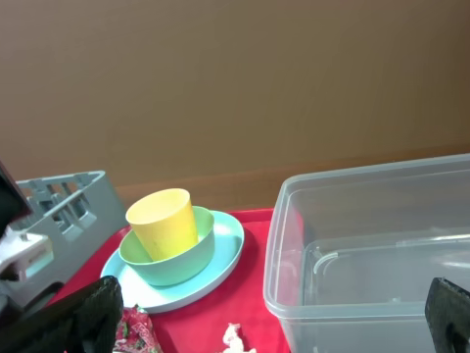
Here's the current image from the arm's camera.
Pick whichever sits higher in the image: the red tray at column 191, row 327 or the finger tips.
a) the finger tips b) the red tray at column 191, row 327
a) the finger tips
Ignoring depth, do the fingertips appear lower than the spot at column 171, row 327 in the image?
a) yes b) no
b) no
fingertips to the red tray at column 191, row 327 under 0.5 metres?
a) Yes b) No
a) Yes
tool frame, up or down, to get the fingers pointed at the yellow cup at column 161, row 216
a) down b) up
a) down
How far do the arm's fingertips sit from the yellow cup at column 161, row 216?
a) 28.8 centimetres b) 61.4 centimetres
a) 28.8 centimetres
